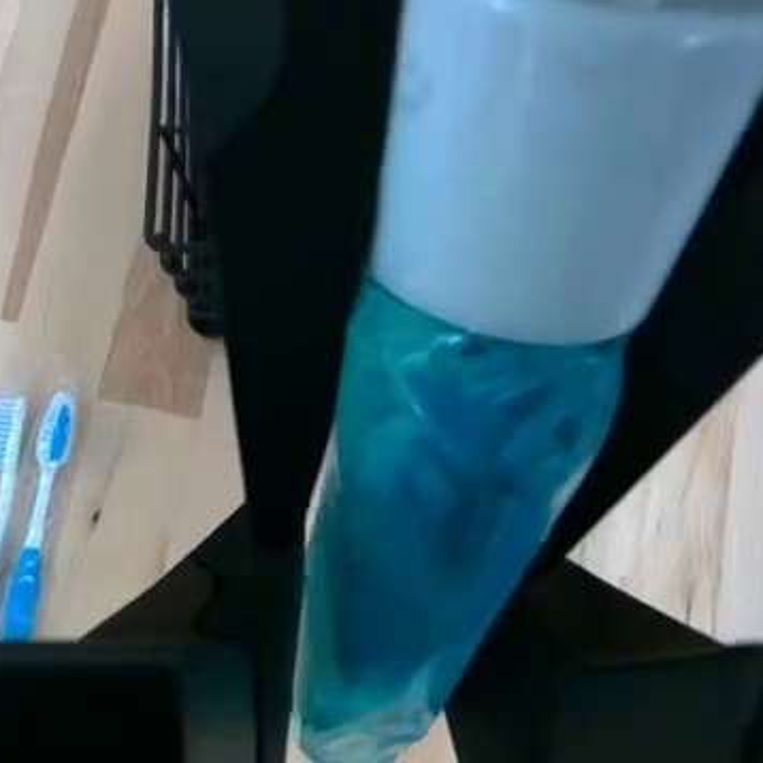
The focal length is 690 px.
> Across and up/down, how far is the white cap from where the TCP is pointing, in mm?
right 5, up 57
